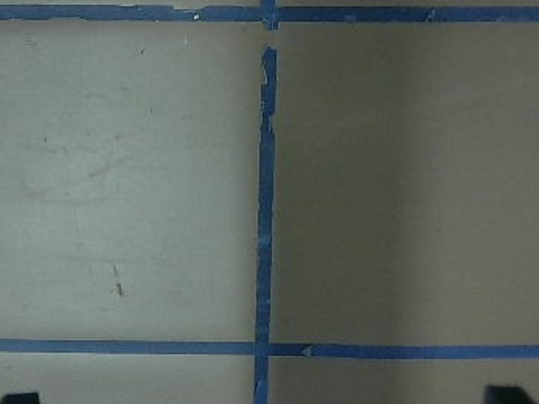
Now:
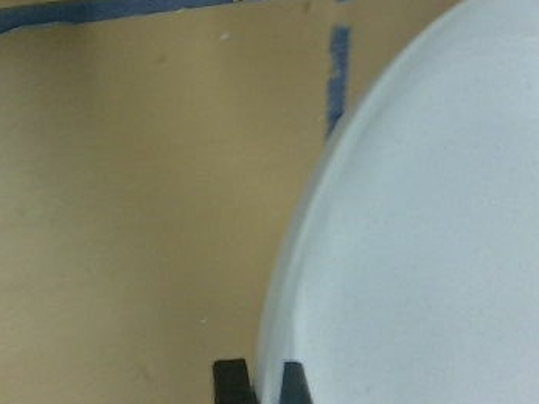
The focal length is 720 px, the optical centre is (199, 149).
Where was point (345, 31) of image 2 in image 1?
[273, 52]
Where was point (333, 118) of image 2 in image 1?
[266, 115]
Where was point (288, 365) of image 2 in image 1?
on the gripper
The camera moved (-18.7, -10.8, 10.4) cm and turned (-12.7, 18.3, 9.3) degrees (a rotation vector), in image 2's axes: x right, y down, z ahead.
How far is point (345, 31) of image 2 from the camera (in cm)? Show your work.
Same point in image 1: (273, 52)
Lens distortion: small
Corrected for the turn = (273, 52) rotated by (12.7, -18.3, -9.3) degrees = (6, -115)
Shift in x = 6 - 345 = -339 px
Pixels from centre = 6 - 199 = -193 px
Depth = (focal length * move right - pixels from centre * move ahead) / shift = (720 * (-18.7) - (-193) * 10.4) / (-339) = (-13464 - (-2007.2)) / (-339) = -11456.8 / (-339) = 33.8 cm
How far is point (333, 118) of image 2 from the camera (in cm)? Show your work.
Same point in image 1: (266, 115)
Lens distortion: small
Corrected for the turn = (266, 115) rotated by (12.7, -18.3, -9.3) degrees = (11, -44)
Shift in x = 11 - 333 = -322 px
Pixels from centre = 11 - 199 = -188 px
Depth = (focal length * move right - pixels from centre * move ahead) / shift = (720 * (-18.7) - (-188) * 10.4) / (-322) = (-13464 - (-1955.2)) / (-322) = -11508.8 / (-322) = 35.7 cm
